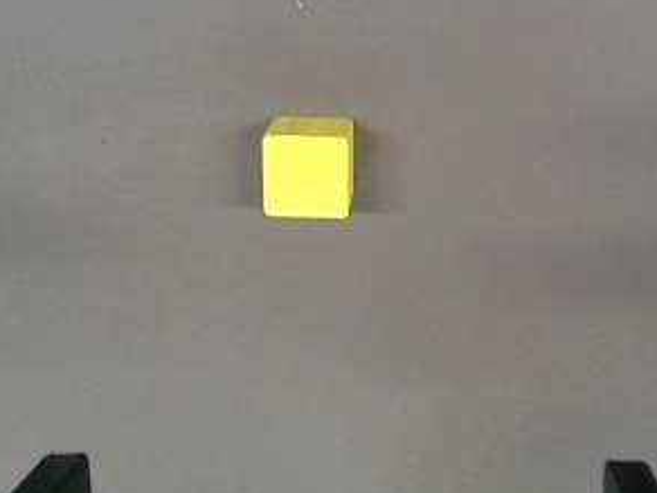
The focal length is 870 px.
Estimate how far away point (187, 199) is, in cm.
55.5
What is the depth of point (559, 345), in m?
0.583
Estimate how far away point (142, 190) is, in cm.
55.3
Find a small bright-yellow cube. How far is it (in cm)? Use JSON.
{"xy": [304, 149], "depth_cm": 49.2}
